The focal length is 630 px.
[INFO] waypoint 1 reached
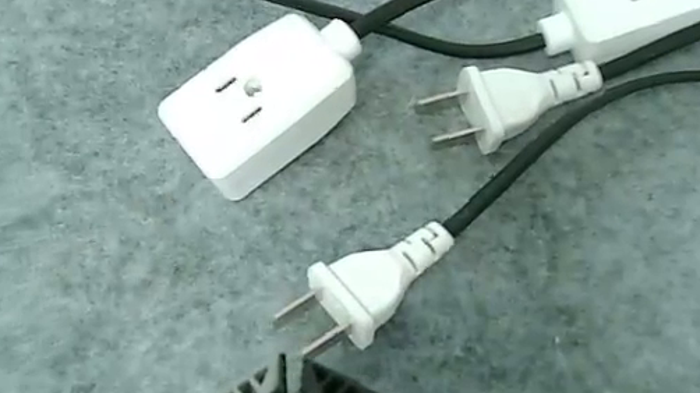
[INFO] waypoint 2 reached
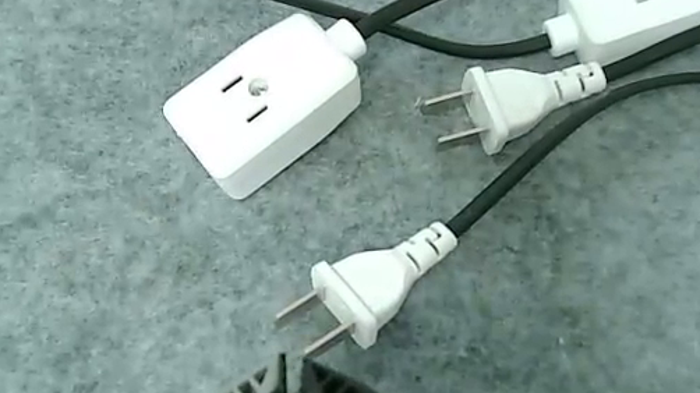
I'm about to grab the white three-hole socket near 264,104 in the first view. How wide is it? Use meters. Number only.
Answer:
0.029
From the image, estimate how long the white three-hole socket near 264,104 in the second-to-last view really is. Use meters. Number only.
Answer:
0.050
